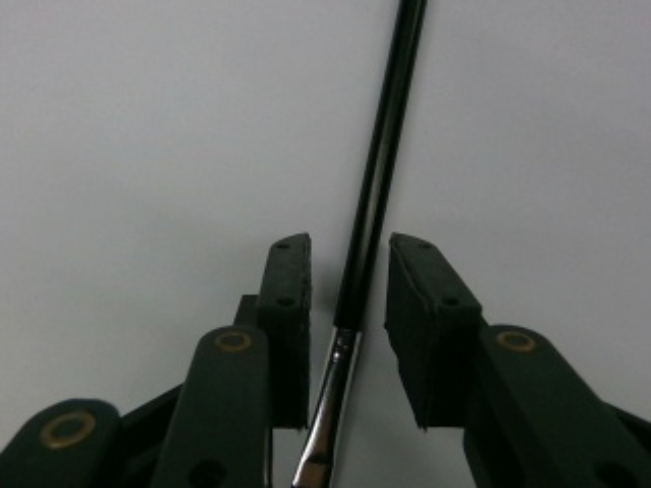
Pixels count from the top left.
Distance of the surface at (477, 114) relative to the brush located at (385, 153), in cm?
That's roughly 2.8 cm.
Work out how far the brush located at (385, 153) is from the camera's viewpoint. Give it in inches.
4.6 in from the camera.
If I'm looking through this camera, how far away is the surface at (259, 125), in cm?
Approximately 12.1 cm.
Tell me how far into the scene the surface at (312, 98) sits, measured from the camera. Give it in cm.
The surface at (312, 98) sits about 12.2 cm away.
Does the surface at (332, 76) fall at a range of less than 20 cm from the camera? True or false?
True.
